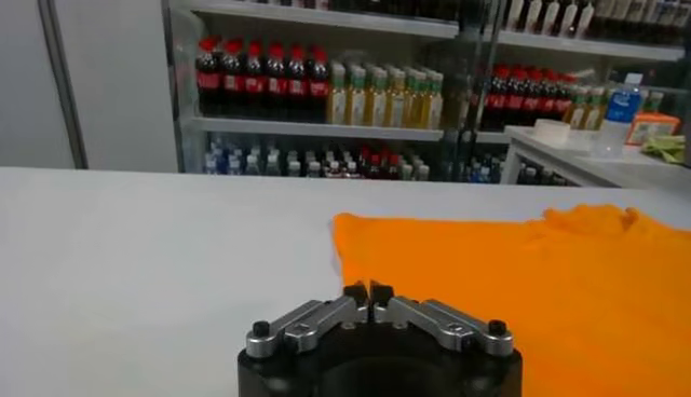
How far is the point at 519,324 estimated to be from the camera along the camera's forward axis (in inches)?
12.00

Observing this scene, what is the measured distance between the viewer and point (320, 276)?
345mm

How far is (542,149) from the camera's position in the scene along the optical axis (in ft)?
3.33

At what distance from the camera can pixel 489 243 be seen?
0.43 meters

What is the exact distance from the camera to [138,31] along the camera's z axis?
1.51 meters

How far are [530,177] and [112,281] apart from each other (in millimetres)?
1525

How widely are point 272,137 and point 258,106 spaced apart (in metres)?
0.24

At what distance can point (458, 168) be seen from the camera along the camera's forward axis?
1280 mm

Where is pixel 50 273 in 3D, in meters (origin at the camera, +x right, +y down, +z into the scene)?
(-0.264, 0.062, 0.314)

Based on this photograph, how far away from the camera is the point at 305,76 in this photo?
1178 millimetres

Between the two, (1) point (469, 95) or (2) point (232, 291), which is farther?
(1) point (469, 95)

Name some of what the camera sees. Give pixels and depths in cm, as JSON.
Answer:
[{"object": "shirt", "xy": [540, 281], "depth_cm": 36.6}]

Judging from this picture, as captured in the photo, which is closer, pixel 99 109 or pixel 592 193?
pixel 592 193

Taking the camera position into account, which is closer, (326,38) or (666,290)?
(666,290)

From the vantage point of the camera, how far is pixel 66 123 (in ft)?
5.27

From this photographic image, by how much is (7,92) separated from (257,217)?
1804 mm

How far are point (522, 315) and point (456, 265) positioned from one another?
0.08 m

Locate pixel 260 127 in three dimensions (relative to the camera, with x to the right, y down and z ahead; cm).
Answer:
(-28.4, -25.4, 118.7)
